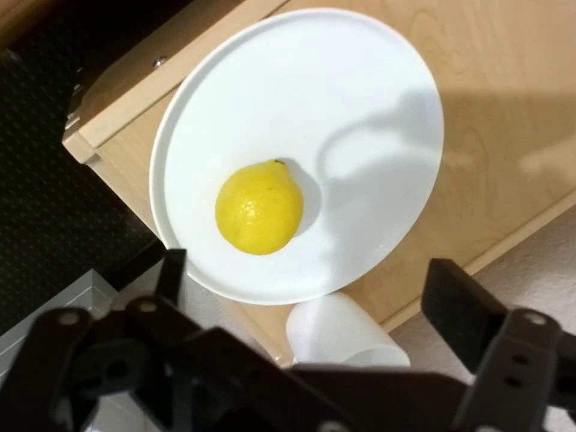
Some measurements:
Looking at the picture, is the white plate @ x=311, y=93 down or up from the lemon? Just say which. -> Up.
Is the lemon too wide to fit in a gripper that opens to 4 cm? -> Yes.
